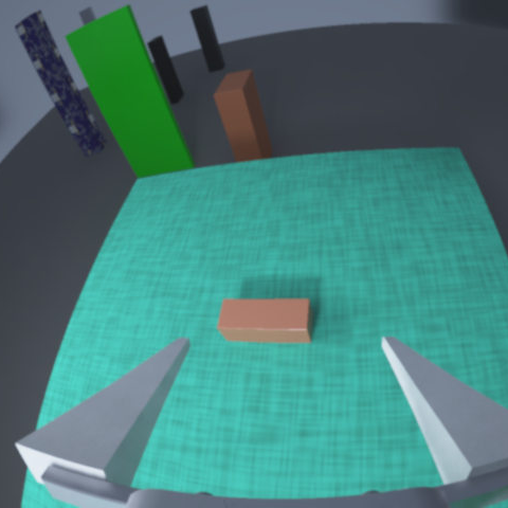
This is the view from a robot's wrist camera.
To be level with the block, the gripper must still advance 20.1 cm.
Comparing the spot at [150, 274] with the spot at [501, 290], the fingertips are nearer to the spot at [501, 290].
From the fingertips, the distance to the spot at [345, 461] comes to 22.3 cm.
Measured against the claw, the block lies left.
